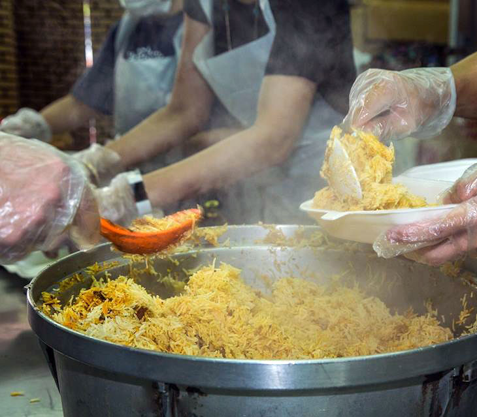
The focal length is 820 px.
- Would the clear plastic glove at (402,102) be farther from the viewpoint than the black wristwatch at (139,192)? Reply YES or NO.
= NO
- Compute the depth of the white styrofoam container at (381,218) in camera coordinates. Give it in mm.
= 997
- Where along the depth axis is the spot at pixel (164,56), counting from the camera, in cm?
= 227
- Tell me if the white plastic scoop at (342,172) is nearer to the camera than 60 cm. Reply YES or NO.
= NO
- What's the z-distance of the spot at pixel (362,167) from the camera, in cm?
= 110
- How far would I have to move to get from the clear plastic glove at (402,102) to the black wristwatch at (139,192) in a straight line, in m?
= 0.57
